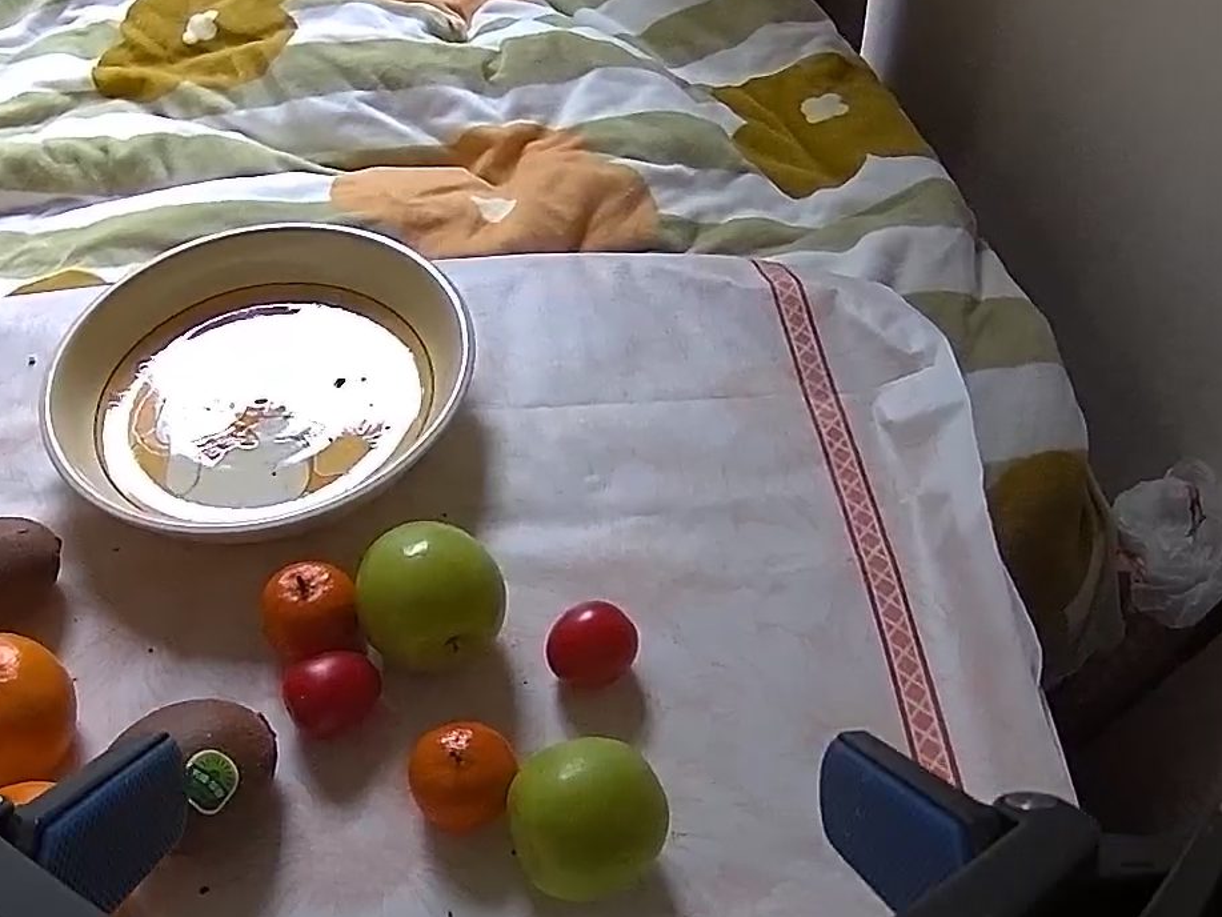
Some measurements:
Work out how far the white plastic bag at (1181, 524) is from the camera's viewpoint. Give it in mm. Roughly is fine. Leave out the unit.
726

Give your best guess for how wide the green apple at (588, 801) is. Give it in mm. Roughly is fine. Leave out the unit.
50

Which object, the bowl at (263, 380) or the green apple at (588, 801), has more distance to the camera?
bowl

